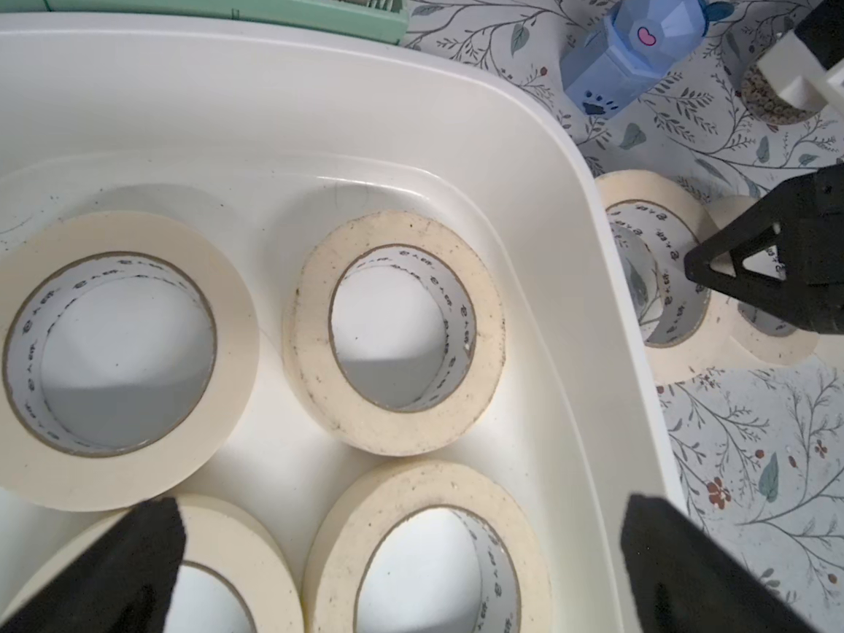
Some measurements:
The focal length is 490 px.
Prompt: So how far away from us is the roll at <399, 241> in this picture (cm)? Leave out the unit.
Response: 26.5

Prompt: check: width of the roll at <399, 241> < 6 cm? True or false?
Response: false

